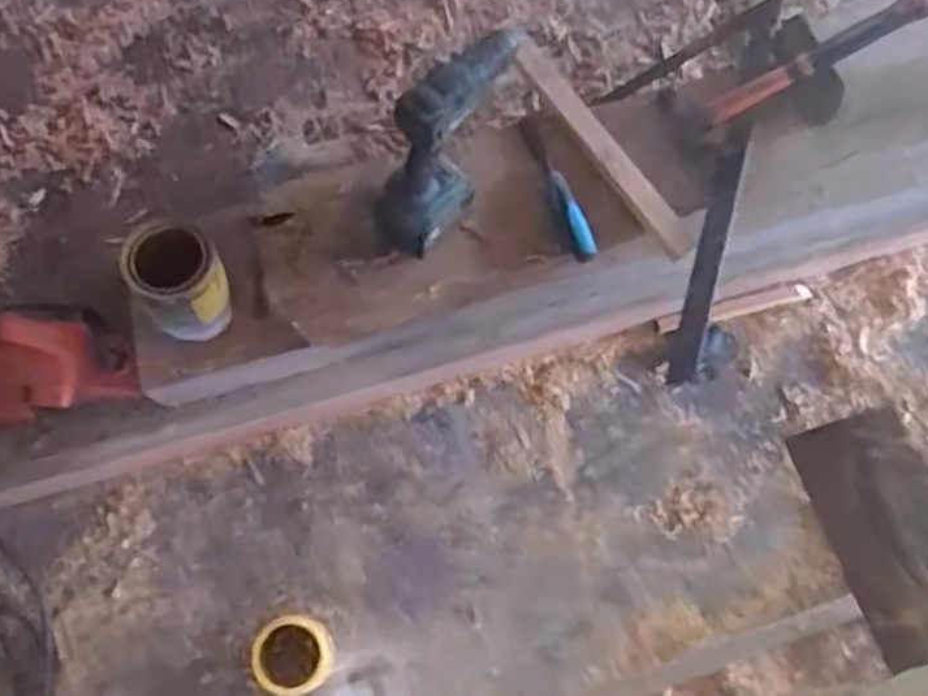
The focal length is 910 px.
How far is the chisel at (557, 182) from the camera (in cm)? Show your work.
Opposite edges: (522, 119), (591, 259)
Actual size: about 19.9 cm
Apparent size = sqrt((591 - 522)^2 + (259 - 119)^2) = 156 px
Depth = focal length * actual size / apparent size = 910 * 19.9 / 156 = 116.1 cm
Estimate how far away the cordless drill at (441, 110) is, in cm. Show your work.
Opposite edges: (491, 32), (415, 257)
Actual size: about 26.8 cm
Apparent size = sqrt((491 - 415)^2 + (257 - 32)^2) = 237 px
Depth = focal length * actual size / apparent size = 910 * 26.8 / 237 = 102.9 cm
